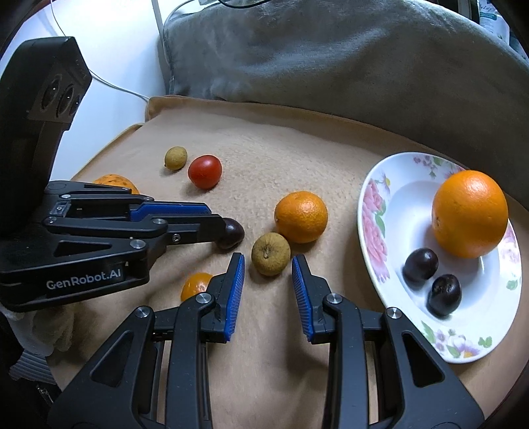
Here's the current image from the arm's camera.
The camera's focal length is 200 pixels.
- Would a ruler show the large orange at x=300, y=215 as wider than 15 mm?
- yes
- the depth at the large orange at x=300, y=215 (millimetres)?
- 123 mm
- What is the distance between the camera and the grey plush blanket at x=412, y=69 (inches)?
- 4.7 in
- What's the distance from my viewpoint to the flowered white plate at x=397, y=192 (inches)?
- 5.5 in
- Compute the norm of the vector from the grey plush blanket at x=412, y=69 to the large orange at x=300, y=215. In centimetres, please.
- 17.9 cm
